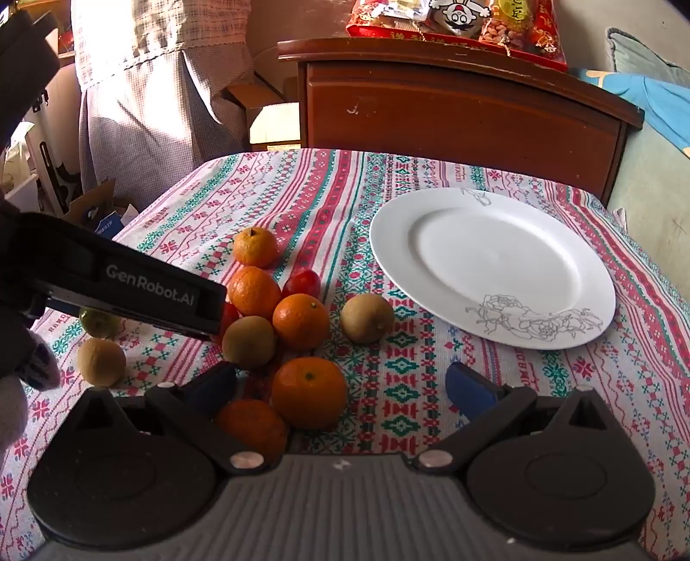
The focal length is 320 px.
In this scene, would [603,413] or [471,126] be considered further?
[471,126]

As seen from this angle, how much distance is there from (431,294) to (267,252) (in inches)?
4.41

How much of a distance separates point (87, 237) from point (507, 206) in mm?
326

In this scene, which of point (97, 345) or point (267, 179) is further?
point (267, 179)

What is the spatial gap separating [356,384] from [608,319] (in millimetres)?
174

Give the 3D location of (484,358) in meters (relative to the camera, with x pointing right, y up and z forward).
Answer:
(0.076, -0.036, 0.157)

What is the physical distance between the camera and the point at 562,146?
31.2 centimetres

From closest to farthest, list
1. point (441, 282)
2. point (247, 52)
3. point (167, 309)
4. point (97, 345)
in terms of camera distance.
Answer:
point (167, 309)
point (97, 345)
point (441, 282)
point (247, 52)

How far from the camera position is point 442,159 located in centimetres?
37.4

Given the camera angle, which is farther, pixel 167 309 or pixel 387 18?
pixel 387 18

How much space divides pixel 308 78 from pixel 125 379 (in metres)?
0.384

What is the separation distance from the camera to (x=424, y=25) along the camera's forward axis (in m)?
0.401

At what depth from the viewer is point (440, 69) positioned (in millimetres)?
298

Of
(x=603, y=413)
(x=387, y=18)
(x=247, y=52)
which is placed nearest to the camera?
(x=603, y=413)

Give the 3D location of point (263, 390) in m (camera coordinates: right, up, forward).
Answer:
(-0.037, -0.049, 0.147)

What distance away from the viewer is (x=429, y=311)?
0.185 metres

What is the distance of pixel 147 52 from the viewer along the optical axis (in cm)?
35.2

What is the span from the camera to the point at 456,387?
0.125m

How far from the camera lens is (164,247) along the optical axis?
245 mm

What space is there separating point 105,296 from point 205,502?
76 mm

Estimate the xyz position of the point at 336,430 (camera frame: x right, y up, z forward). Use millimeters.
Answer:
(-2, -61, 131)

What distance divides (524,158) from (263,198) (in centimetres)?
32.7

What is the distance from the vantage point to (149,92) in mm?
402
